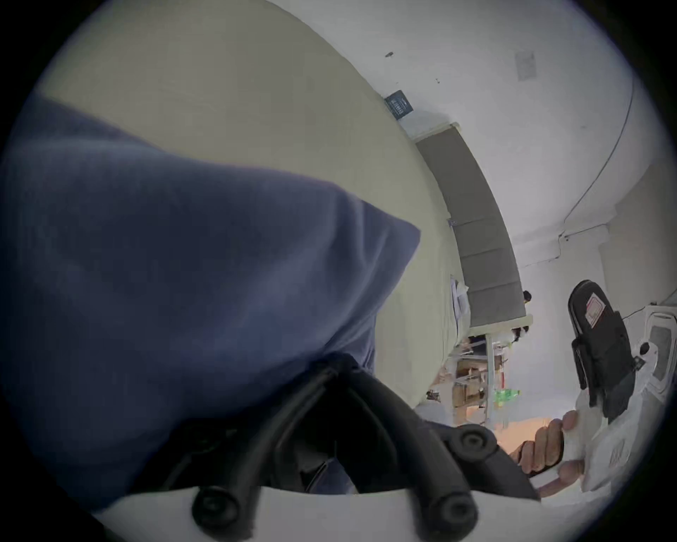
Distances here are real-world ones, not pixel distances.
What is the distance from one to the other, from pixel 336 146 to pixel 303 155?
68mm

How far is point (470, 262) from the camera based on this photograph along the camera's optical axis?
0.80 m

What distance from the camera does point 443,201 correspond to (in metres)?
0.85

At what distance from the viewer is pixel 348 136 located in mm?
222

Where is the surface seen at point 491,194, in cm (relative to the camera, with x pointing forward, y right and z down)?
(74.9, 75.0, -37.8)

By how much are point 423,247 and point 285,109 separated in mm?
343

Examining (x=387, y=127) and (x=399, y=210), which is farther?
(x=387, y=127)

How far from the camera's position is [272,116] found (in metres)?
0.12

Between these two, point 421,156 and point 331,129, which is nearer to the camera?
point 331,129

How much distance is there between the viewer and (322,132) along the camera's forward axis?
0.17m

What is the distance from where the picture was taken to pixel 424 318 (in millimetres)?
299

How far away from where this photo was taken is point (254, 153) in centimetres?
10.2

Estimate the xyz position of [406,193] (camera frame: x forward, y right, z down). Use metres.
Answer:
(0.378, 0.139, -0.162)

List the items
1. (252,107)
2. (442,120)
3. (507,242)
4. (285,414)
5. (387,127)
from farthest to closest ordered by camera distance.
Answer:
(442,120) → (507,242) → (387,127) → (252,107) → (285,414)

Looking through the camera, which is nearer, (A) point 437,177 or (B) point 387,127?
(B) point 387,127

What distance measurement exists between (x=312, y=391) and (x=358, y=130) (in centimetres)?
33.1

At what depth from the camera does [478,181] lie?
0.79 m

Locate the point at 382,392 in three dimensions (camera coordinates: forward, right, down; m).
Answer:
(0.071, 0.018, 0.049)

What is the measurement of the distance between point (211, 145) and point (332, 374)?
5.31 inches

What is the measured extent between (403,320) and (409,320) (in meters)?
0.02

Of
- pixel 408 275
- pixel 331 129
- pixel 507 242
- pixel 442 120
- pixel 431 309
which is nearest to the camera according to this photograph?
pixel 331 129

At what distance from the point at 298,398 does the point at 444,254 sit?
0.63m

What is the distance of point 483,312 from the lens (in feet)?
2.43
